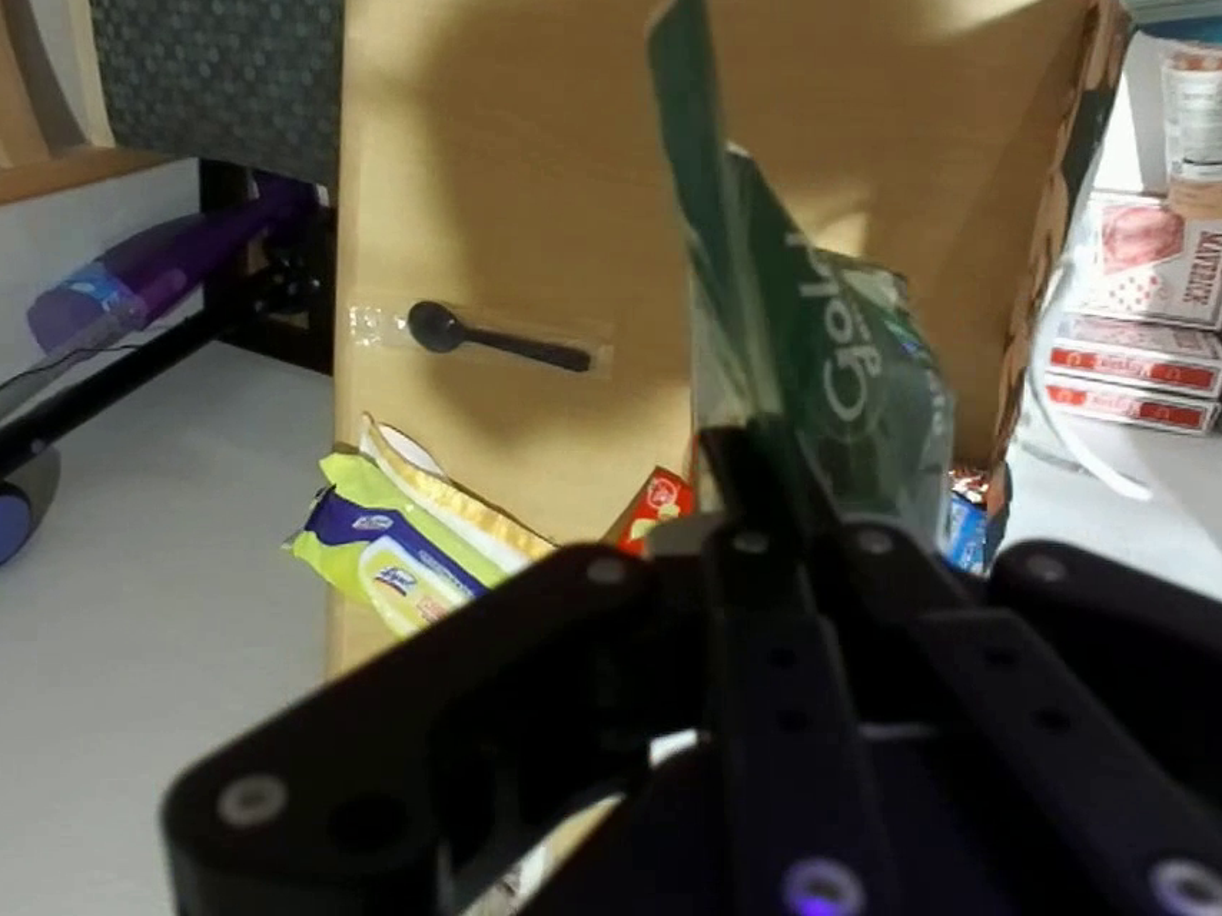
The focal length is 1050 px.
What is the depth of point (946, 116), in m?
0.572
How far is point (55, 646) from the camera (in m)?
1.072
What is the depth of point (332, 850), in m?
0.085
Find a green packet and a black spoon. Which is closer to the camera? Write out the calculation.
Green packet: at (814, 355), depth ≈ 16.7 cm
Black spoon: at (440, 331), depth ≈ 73.7 cm
Comparison: 16.7 < 73.7
Answer: green packet
